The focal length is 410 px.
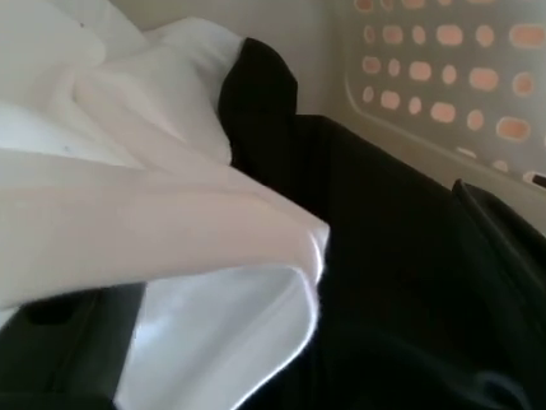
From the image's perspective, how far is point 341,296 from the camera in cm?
20.0

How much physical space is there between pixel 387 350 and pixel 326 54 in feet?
1.080

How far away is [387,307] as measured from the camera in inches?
7.49

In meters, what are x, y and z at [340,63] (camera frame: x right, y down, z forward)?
(0.070, -0.147, 0.426)

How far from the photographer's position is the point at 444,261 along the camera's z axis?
199 millimetres

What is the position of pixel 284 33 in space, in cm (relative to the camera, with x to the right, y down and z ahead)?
(1.1, -17.1, 41.4)

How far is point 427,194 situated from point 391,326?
3.37 inches

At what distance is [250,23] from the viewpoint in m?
0.408

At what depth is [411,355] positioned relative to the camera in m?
0.179

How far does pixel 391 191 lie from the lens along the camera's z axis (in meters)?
0.242

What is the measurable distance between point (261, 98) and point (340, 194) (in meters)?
0.176

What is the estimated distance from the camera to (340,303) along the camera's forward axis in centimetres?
19.8

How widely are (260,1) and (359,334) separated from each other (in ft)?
1.106

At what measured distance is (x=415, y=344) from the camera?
0.178 m

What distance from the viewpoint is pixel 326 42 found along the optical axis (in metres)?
0.420

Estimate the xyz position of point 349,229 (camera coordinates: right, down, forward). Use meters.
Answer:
(0.042, 0.014, 0.229)
